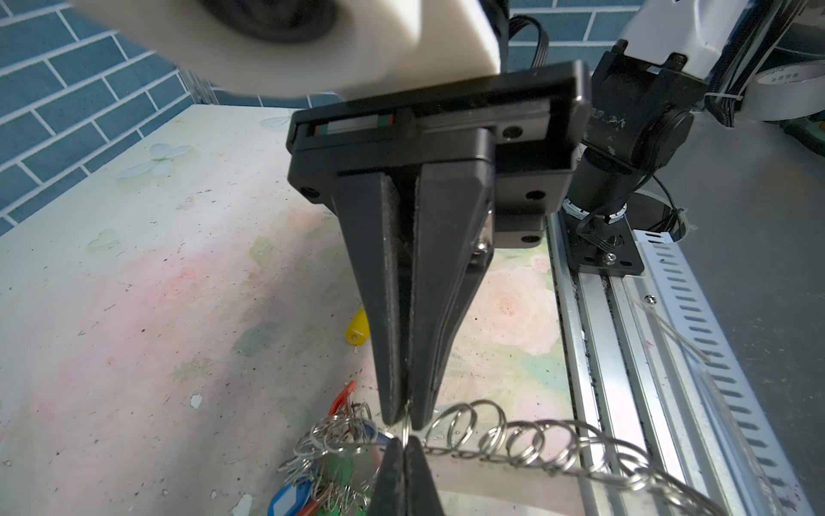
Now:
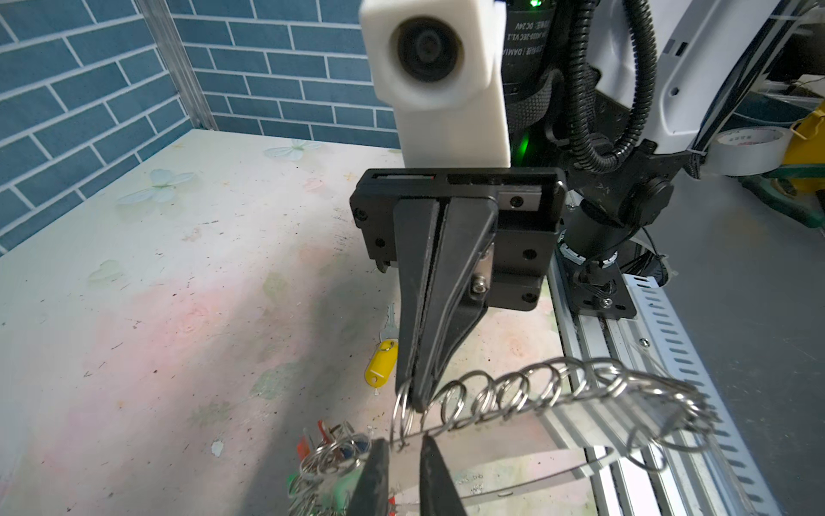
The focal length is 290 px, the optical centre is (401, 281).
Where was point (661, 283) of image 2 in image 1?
[677, 237]
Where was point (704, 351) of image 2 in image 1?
[720, 309]
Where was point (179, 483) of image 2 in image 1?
[158, 432]
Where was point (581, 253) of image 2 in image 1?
[585, 207]
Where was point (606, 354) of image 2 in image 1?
[607, 312]
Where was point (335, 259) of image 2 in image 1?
[324, 223]
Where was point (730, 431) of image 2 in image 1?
[743, 392]
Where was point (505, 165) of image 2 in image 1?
moved
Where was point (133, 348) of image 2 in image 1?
[125, 309]
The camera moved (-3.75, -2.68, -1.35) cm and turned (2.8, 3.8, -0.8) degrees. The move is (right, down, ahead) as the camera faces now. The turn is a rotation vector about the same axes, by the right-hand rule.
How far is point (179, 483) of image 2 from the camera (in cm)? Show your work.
Match in image 1: (158, 432)
Lens distortion: small, but non-square pixels can throw off triangulation
Depth: about 22.7 cm
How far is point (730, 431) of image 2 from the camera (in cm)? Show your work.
Match in image 1: (743, 392)
Lens distortion: small, but non-square pixels can throw off triangulation
Depth: about 25.7 cm
